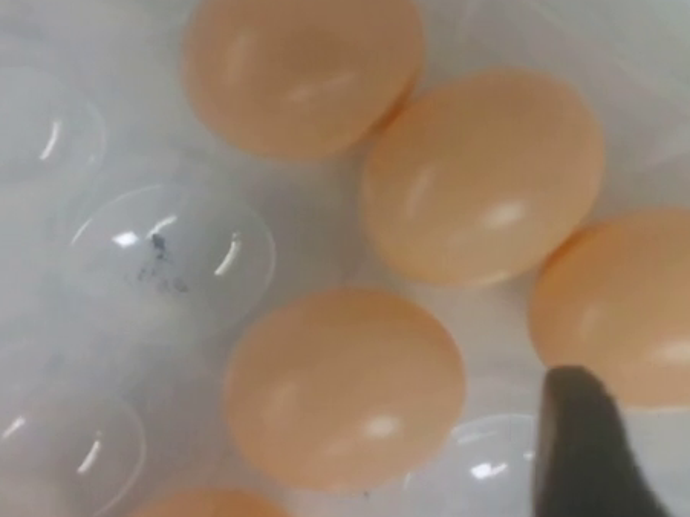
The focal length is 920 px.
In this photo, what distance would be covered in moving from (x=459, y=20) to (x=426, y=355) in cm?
8.2

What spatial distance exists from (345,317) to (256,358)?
0.070ft

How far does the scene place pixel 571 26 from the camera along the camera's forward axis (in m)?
0.219

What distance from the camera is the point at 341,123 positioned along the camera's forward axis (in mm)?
197

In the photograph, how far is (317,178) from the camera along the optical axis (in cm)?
22.5

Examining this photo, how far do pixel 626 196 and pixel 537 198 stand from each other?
4.5 centimetres

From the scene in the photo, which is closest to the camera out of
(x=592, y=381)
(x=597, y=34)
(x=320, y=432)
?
(x=592, y=381)

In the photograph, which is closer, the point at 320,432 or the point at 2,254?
the point at 320,432

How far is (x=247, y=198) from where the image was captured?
227mm

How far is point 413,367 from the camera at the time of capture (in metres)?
0.192

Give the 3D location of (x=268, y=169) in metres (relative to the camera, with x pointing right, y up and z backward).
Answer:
(-0.019, 0.022, -0.226)

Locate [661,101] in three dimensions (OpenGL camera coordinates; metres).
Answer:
(0.075, 0.037, -0.218)

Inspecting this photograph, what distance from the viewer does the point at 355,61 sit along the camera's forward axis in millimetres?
190

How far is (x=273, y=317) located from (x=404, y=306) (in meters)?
0.030

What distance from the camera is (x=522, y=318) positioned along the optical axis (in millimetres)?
219

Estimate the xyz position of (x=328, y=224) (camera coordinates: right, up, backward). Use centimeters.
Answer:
(-0.4, 0.8, -22.5)

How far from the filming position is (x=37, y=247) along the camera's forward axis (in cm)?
23.2

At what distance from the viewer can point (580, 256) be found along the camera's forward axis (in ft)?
0.635

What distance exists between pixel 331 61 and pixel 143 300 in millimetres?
80

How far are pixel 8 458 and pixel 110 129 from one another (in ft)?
0.281

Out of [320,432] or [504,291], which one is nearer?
[320,432]

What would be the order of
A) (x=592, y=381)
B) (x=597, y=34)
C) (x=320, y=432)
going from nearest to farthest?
1. (x=592, y=381)
2. (x=320, y=432)
3. (x=597, y=34)

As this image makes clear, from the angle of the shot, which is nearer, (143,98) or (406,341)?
(406,341)
